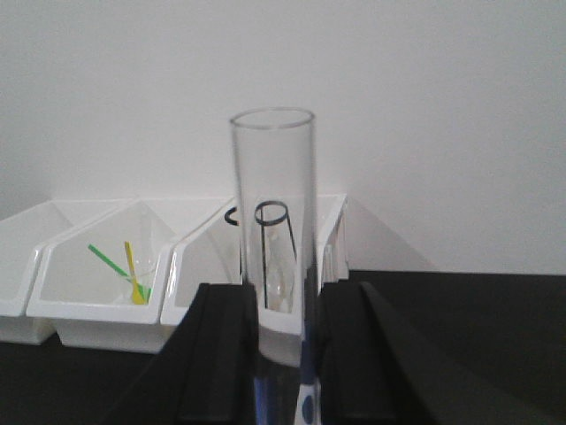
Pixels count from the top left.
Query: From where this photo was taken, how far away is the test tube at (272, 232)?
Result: Maybe 10.9 centimetres.
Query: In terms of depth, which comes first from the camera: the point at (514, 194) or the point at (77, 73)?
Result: Pretty sure it's the point at (514, 194).
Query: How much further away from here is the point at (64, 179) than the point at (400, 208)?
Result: About 12.0 centimetres.
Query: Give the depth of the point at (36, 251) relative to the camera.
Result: It's about 48.9 centimetres away.
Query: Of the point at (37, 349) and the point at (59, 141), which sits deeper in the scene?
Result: That's the point at (59, 141).
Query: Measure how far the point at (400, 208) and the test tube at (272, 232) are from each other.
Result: Looks like 48.4 centimetres.
